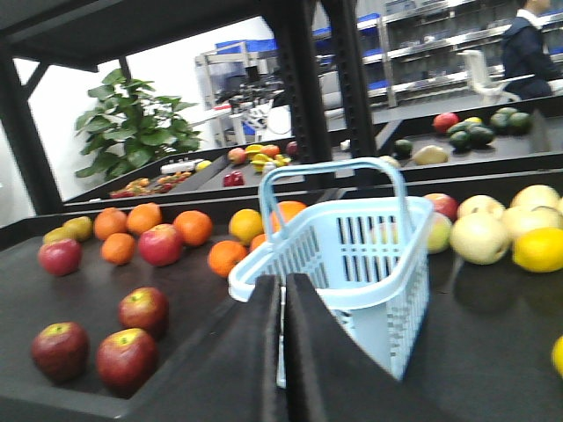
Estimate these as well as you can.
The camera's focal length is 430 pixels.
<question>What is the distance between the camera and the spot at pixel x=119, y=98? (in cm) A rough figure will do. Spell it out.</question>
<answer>Three hundred two centimetres.</answer>
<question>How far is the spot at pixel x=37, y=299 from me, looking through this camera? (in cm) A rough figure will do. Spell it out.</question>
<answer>Ninety-eight centimetres.</answer>
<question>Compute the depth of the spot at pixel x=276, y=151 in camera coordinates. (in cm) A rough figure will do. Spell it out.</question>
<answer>One hundred eighty-four centimetres.</answer>
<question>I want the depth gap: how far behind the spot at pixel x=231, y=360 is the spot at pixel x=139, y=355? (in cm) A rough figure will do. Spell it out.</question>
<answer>Forty-eight centimetres.</answer>
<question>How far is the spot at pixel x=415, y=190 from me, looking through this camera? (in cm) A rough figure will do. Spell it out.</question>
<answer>Ninety-five centimetres.</answer>
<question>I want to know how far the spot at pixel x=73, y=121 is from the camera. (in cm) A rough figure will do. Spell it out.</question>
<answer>Three hundred ten centimetres.</answer>
